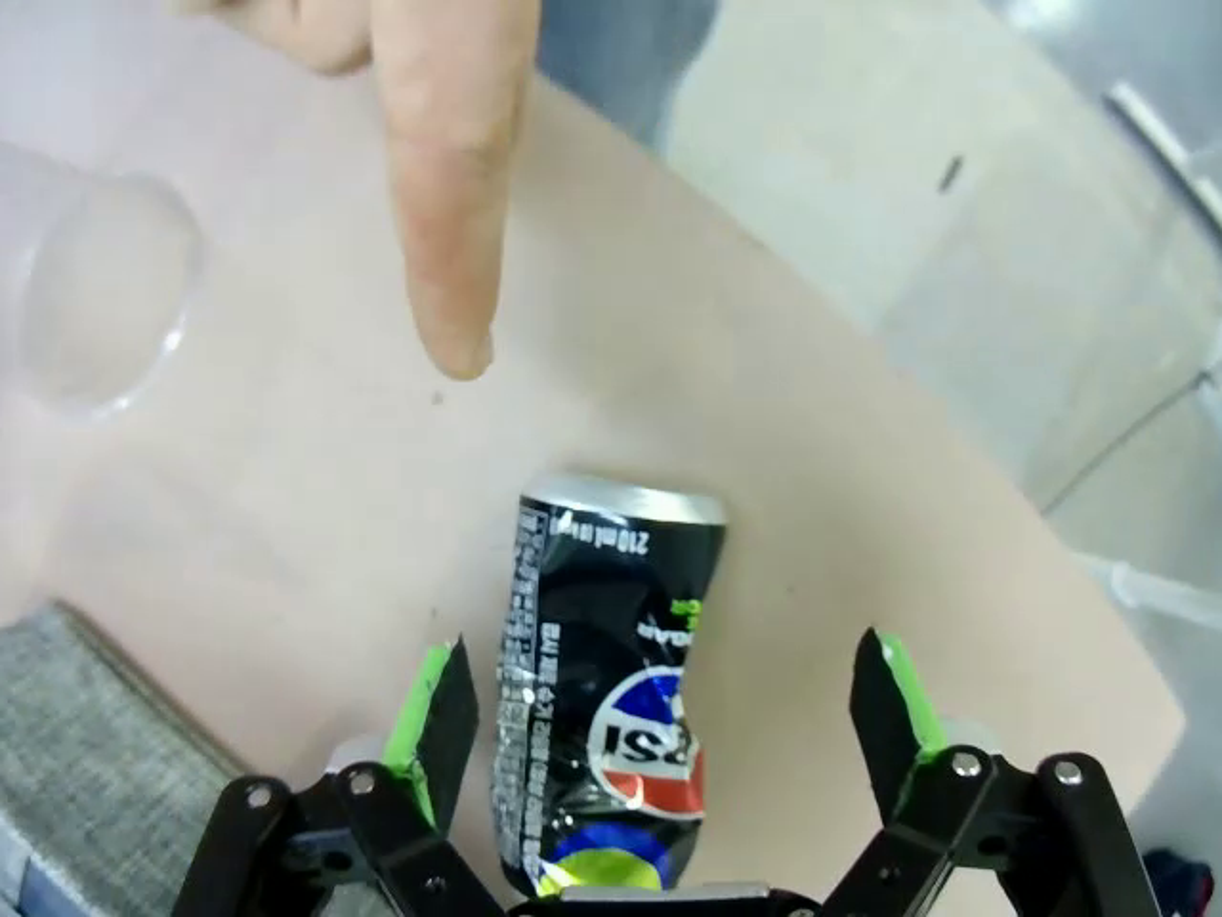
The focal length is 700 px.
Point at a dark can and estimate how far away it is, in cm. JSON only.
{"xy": [613, 688], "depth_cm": 15.1}
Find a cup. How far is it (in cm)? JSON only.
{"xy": [94, 287], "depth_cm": 19.2}
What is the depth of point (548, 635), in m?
0.152
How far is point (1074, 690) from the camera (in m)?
0.199
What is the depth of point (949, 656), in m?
0.198
